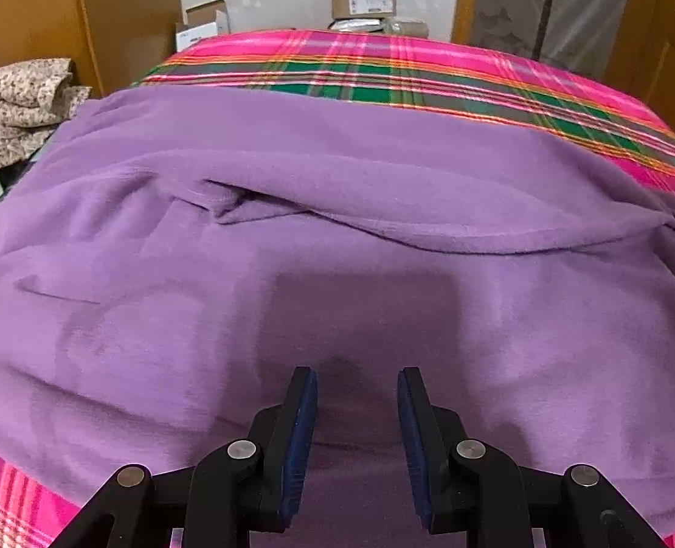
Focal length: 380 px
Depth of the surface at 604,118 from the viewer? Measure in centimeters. 34.5 cm.
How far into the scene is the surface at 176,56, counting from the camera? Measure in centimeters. 41.8 cm.
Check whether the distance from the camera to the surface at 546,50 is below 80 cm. No.
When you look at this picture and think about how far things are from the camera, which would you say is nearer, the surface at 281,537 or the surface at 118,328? The surface at 281,537.
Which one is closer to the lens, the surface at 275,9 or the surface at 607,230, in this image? The surface at 607,230.
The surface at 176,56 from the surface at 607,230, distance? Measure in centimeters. 52.5 cm.
